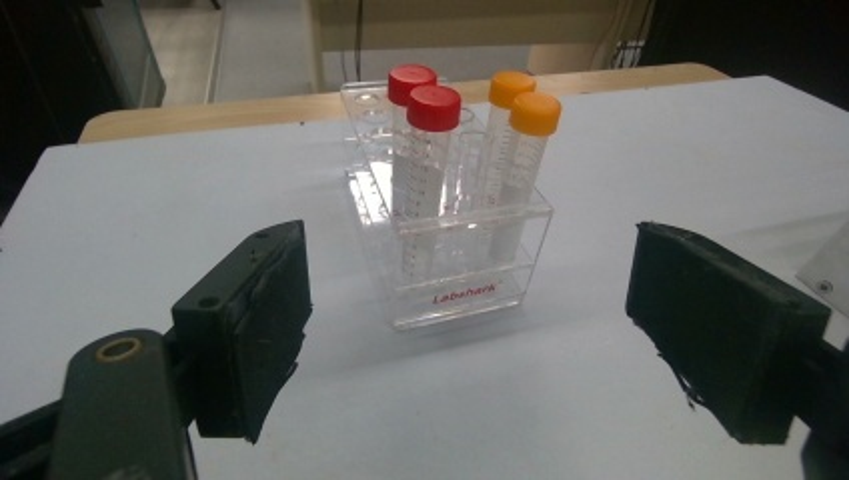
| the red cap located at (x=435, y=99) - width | 20 millimeters |
